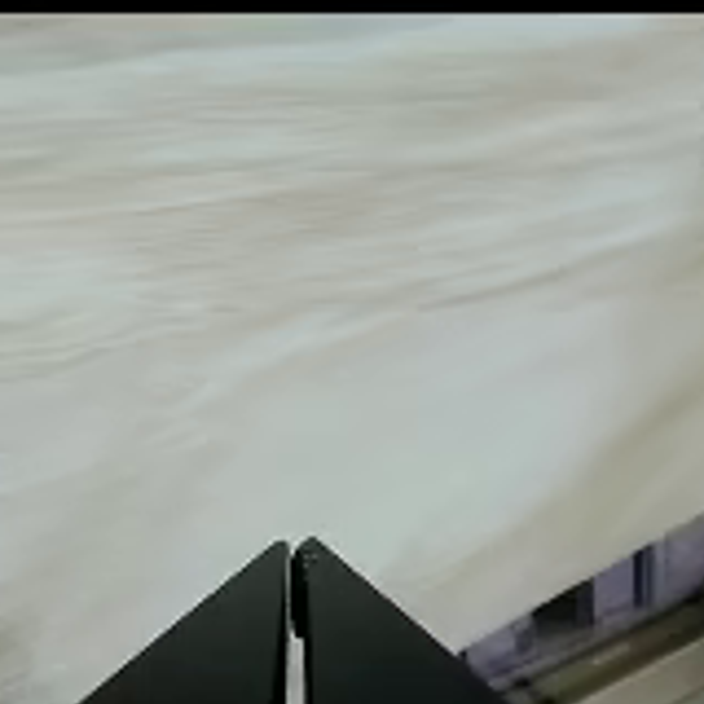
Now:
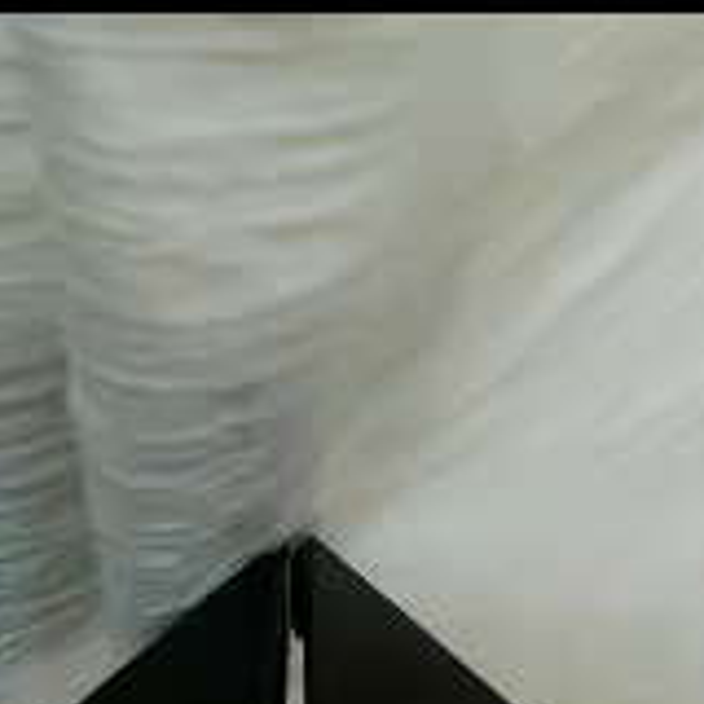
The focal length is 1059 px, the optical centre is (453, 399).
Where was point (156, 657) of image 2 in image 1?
on the gripper
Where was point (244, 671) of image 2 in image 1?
on the gripper
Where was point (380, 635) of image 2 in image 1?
on the gripper
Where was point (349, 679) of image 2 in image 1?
on the gripper
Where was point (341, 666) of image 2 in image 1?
on the gripper
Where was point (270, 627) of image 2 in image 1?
on the gripper
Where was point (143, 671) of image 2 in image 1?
on the gripper
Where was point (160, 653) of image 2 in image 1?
on the gripper
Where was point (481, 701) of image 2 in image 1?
on the gripper
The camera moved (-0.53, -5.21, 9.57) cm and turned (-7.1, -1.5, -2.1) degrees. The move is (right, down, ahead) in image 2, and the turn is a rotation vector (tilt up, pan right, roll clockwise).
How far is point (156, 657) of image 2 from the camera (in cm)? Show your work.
In image 1: it moves with the camera, so can't triangulate
Depth by eye ≈ 11.7 cm
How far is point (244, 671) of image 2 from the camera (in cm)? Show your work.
In image 1: it moves with the camera, so can't triangulate
Depth by eye ≈ 11.7 cm
